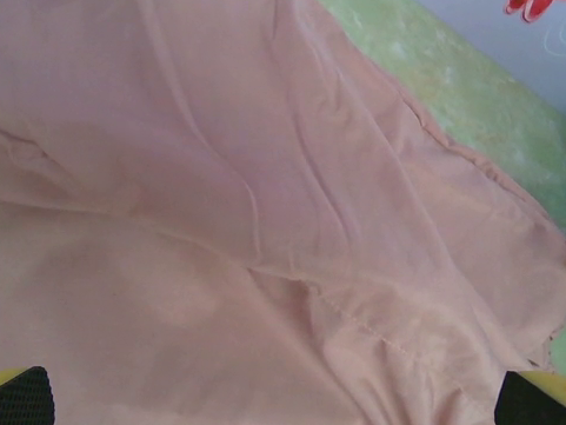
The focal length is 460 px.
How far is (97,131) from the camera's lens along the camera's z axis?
0.227m

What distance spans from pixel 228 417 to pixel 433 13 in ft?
1.496

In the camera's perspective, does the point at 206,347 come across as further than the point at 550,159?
No

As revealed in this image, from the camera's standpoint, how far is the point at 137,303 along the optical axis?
0.244 meters

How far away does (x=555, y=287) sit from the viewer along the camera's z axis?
1.221 feet

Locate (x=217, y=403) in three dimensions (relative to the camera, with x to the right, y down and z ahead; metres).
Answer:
(-0.036, 0.104, 0.249)

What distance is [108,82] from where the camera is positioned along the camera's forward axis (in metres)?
0.244

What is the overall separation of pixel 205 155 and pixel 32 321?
0.385ft

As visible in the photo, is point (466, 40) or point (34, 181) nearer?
point (34, 181)

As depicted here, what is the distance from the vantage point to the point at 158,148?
0.234m

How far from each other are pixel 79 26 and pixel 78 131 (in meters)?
0.073

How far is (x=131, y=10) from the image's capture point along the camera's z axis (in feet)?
0.871

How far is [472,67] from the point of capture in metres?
0.515

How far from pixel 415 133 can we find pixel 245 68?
17.5cm

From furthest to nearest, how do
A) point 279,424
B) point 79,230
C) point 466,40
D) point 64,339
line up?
point 466,40 → point 279,424 → point 79,230 → point 64,339

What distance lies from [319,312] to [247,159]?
3.95 inches

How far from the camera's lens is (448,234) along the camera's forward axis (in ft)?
1.167

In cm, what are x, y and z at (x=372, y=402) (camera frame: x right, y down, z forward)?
(5.8, 12.3, 29.9)

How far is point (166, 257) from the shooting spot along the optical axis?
10.24 inches

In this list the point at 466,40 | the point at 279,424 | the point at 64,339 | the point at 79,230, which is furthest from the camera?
the point at 466,40

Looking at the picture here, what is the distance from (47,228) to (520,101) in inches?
20.81

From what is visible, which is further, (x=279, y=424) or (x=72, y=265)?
(x=279, y=424)

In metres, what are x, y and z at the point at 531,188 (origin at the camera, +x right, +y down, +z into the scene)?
(0.265, -0.025, 0.500)
